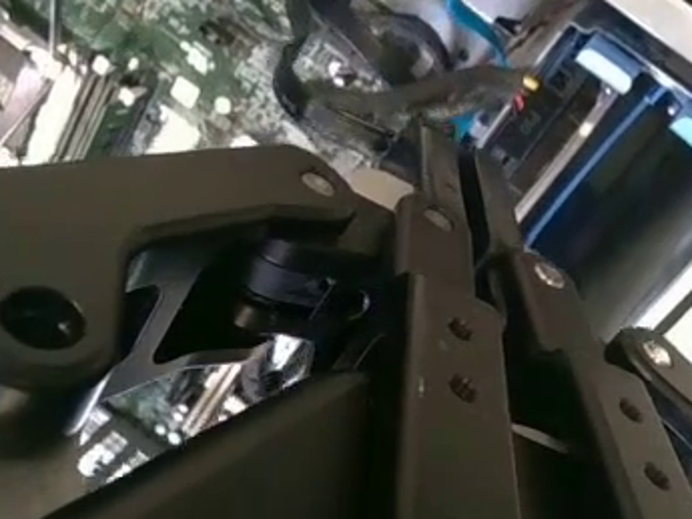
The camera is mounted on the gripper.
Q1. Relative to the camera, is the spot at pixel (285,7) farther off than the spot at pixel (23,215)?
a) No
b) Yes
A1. b

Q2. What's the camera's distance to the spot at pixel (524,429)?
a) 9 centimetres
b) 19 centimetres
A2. a

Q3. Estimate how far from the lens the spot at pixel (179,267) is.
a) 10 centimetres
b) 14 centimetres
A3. a

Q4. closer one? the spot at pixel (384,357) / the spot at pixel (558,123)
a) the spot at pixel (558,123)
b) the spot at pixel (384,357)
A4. b

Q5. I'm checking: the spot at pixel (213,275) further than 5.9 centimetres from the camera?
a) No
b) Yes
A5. b

